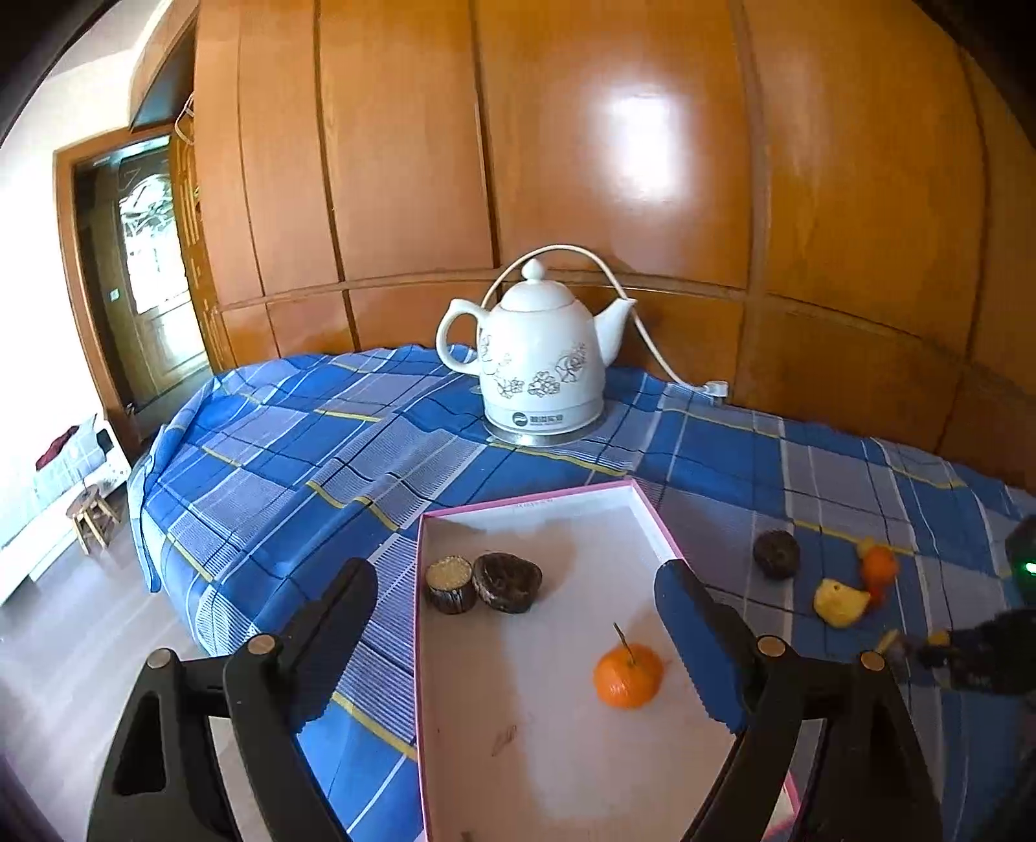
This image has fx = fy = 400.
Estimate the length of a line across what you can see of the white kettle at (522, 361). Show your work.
True size: about 19.1 cm
Edge pixels: (493, 433), (556, 282)
Apparent size = sqrt((556 - 493)^2 + (433 - 282)^2) = 164 px
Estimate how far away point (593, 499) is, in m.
0.34
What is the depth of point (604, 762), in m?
0.17
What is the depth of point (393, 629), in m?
0.26
